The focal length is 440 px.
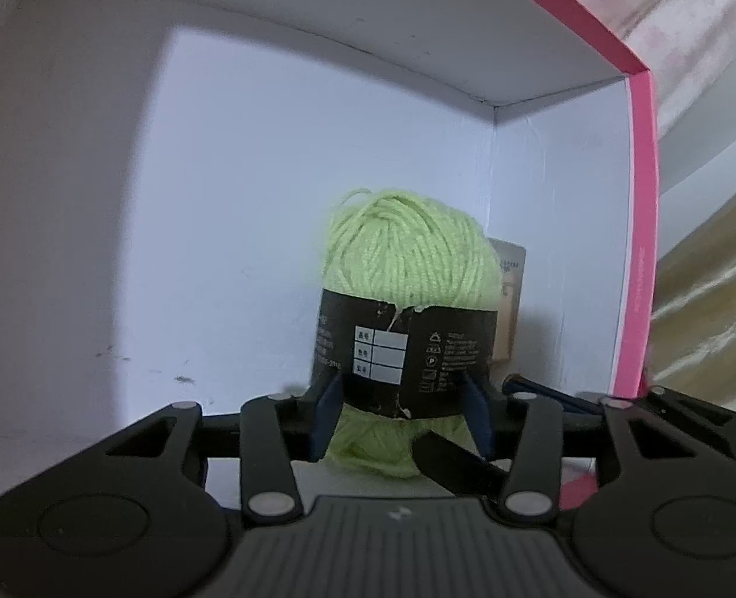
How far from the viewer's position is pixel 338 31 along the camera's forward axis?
0.593 feet

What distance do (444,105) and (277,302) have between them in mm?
136

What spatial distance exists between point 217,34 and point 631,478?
0.21 meters

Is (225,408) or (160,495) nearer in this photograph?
(160,495)

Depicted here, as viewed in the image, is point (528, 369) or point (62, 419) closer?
point (62, 419)

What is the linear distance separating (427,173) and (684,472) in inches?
7.42

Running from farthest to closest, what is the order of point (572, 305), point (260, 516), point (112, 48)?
point (572, 305), point (112, 48), point (260, 516)

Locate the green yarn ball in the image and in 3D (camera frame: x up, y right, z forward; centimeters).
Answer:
(404, 260), at (1.3, 1.3, 15.2)

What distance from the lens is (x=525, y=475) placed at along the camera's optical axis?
0.07m

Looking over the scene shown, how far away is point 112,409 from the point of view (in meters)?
0.15

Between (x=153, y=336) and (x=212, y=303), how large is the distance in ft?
0.09

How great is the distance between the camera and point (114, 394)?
0.15 m

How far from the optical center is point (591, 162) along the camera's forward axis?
19.7cm

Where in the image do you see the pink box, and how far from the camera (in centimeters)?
(642,218), 17.5 centimeters

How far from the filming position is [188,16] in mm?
156

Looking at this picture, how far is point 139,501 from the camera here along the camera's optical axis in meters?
0.06

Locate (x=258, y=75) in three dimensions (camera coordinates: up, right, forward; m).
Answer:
(0.098, -0.050, 0.175)

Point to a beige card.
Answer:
(510, 301)

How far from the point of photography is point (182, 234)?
0.17m

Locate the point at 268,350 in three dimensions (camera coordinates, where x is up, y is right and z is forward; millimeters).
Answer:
(-22, -42, 185)
